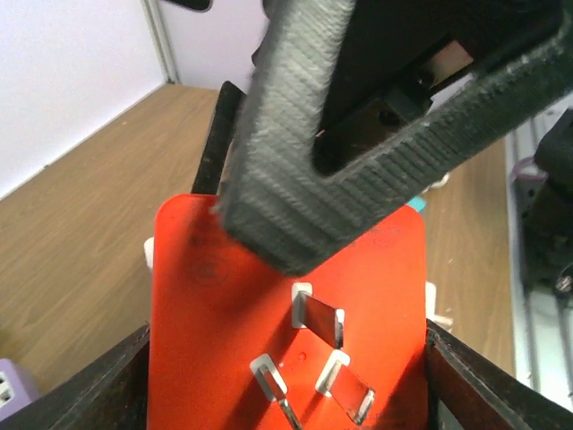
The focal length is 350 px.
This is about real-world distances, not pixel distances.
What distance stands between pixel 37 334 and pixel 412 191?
0.44m

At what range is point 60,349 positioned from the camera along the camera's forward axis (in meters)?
0.35

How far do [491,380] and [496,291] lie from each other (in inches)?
14.41

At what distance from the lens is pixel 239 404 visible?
7.1 cm

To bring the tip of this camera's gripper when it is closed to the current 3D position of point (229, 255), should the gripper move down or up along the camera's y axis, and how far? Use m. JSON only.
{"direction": "up", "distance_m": 0.027}

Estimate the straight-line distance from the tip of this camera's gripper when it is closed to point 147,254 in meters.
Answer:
0.34

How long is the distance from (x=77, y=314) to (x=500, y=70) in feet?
1.43

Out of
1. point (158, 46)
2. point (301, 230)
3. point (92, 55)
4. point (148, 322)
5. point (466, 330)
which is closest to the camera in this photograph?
point (301, 230)

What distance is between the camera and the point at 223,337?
72 millimetres

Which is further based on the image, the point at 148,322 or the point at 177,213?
the point at 148,322

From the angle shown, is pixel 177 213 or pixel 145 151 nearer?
pixel 177 213

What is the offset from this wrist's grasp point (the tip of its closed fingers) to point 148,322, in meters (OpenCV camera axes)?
(-0.146, 0.075, 0.275)

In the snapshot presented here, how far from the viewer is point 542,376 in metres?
0.31

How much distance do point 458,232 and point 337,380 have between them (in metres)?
0.42

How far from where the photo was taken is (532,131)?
0.58m

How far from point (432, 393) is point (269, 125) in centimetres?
7.2

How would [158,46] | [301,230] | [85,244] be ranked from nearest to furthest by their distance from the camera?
1. [301,230]
2. [85,244]
3. [158,46]

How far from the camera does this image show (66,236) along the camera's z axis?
1.541 feet

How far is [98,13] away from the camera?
64.2 cm

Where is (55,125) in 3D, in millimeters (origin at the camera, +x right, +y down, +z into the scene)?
(-407, -164, 615)

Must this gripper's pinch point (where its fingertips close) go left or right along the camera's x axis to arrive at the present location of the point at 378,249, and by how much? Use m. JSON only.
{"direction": "right", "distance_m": 0.020}

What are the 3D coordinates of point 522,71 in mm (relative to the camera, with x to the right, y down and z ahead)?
(41, -25, 60)

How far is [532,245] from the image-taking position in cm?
40.1

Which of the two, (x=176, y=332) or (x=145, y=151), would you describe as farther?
(x=145, y=151)

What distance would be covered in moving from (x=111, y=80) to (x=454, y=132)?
0.79 meters

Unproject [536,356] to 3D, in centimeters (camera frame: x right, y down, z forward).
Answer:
(23.3, 12.7, 32.2)

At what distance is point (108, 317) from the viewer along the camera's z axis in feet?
1.24
